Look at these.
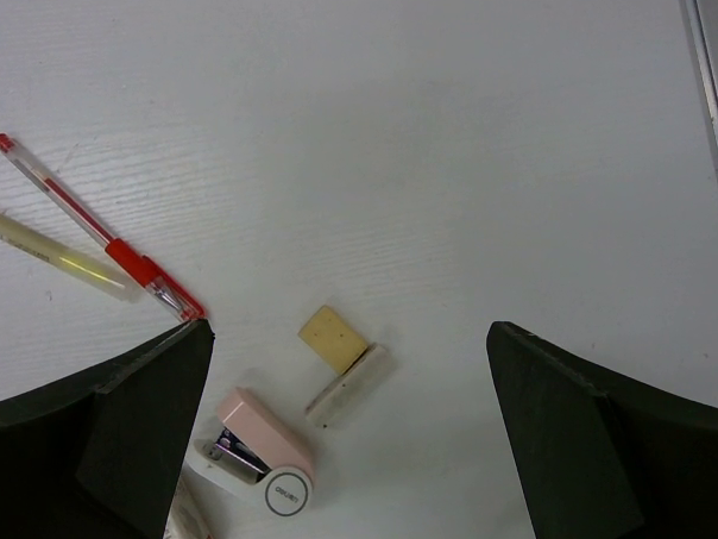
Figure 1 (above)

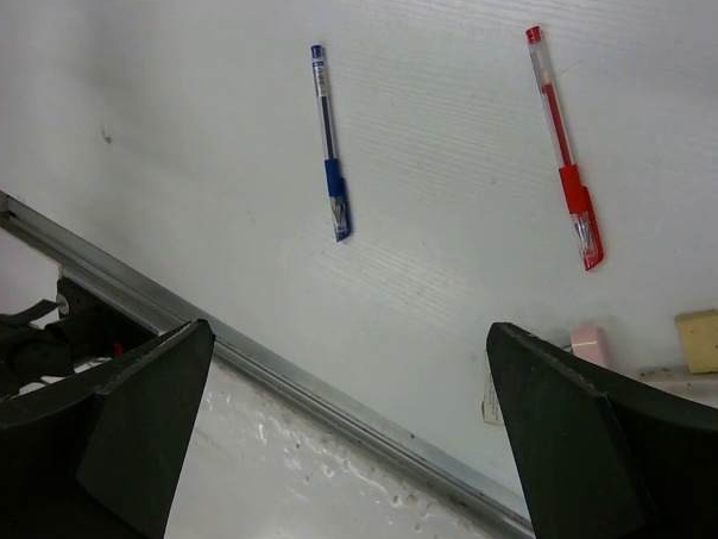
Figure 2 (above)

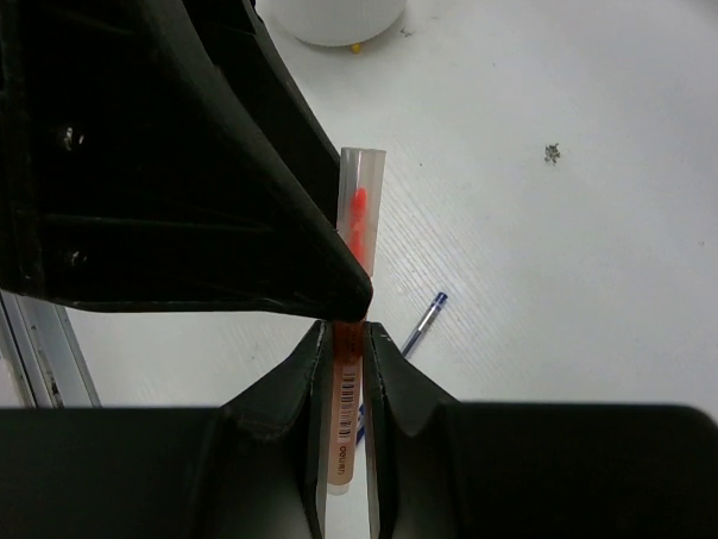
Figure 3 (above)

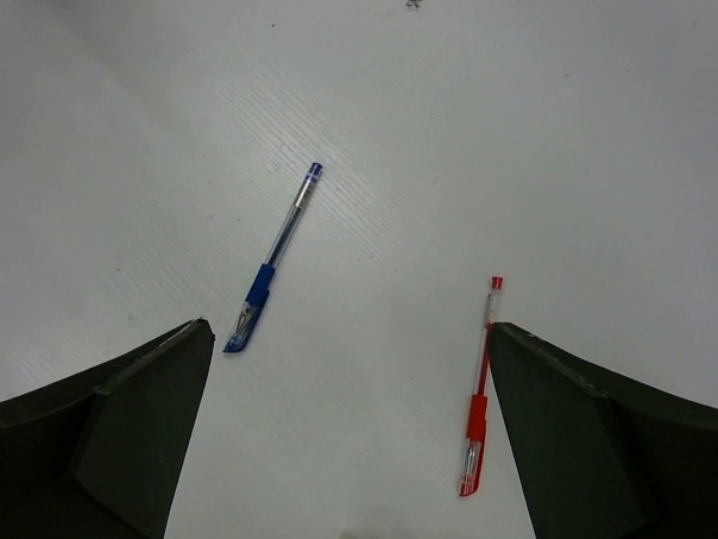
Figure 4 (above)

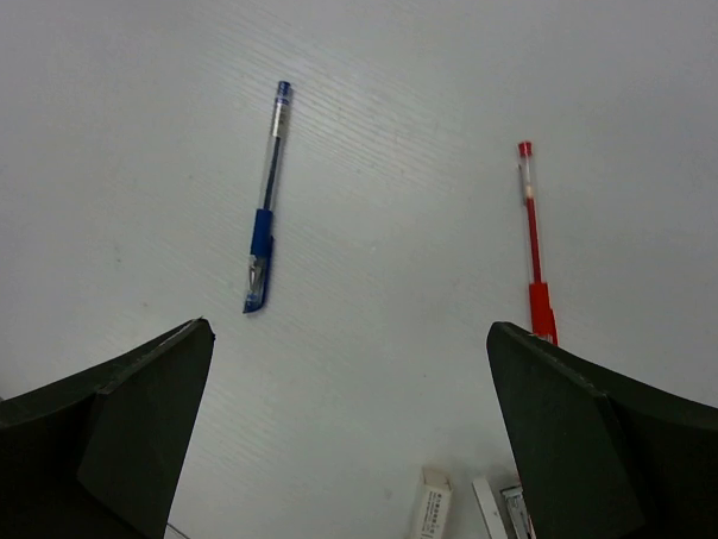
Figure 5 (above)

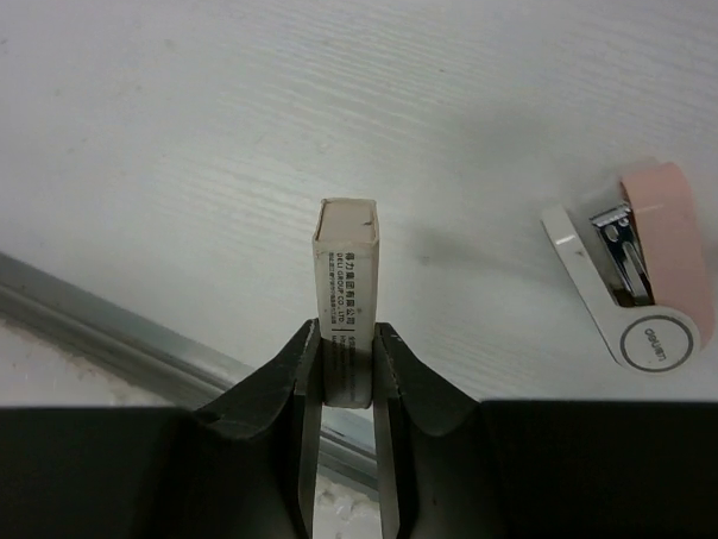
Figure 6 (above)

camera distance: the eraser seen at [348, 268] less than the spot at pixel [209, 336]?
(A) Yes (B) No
A
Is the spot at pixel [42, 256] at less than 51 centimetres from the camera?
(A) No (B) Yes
B
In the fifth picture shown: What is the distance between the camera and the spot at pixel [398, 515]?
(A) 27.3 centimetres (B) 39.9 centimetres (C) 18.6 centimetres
A
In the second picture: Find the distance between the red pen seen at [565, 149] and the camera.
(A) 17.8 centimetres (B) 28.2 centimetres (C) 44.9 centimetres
B
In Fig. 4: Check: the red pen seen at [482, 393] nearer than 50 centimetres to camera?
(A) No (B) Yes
B
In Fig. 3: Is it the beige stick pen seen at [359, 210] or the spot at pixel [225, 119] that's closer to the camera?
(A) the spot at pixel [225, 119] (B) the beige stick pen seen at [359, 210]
A
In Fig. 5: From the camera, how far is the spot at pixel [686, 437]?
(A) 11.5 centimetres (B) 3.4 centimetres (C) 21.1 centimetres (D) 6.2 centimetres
D
